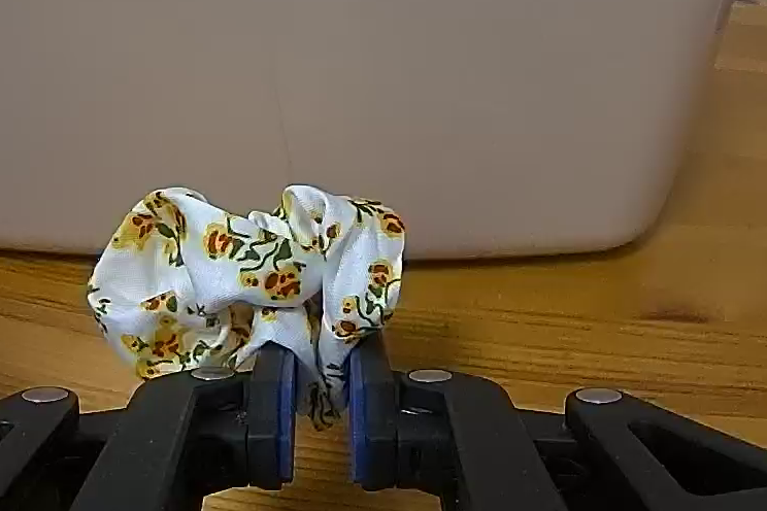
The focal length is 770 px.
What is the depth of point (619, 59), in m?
0.18
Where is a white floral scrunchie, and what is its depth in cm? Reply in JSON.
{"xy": [245, 277], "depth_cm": 12.0}
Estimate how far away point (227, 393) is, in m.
0.10
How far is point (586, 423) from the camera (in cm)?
8.3
